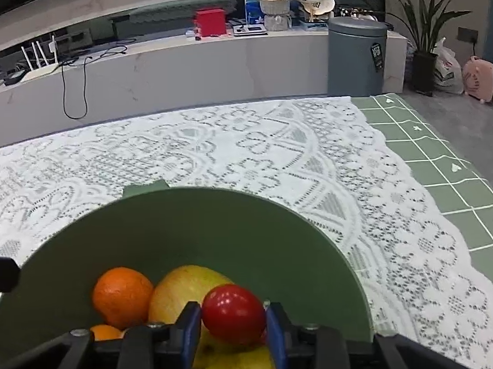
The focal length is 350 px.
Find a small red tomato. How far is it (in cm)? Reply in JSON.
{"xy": [233, 314], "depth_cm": 13.7}
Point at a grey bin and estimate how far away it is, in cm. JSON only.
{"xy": [355, 55], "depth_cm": 118.3}
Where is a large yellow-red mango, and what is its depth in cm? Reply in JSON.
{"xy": [179, 292], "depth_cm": 18.8}
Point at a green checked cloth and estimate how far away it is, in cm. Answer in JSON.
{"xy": [471, 175], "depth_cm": 33.7}
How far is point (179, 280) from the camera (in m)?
0.195
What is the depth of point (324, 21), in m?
1.391
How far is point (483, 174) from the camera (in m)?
1.026
